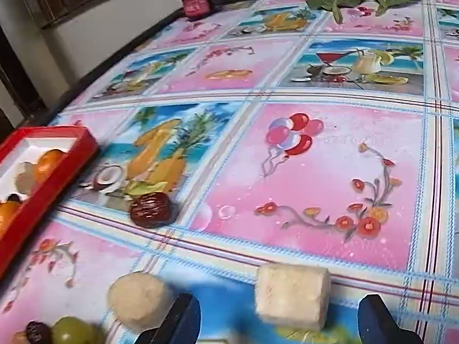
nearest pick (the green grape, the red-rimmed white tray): the green grape
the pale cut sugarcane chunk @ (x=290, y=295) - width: 3 centimeters
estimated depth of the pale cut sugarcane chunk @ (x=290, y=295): 12 centimeters
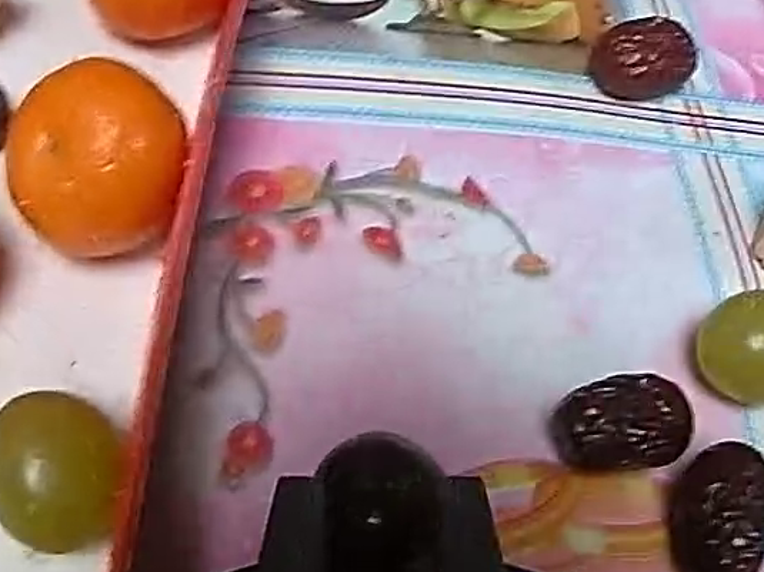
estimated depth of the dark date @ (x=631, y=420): 15 centimeters
